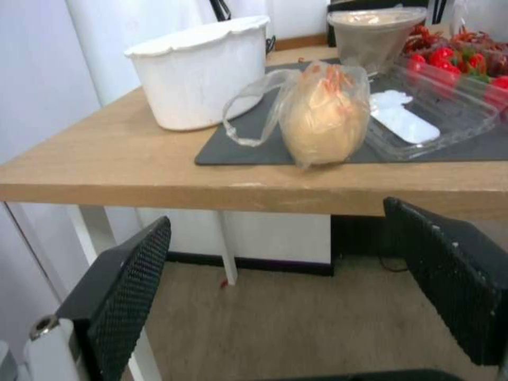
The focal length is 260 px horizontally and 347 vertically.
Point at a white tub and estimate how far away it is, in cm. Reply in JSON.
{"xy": [193, 69], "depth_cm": 33.2}
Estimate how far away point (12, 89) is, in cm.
77.3
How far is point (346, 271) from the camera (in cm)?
106.6
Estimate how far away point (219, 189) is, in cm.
25.9
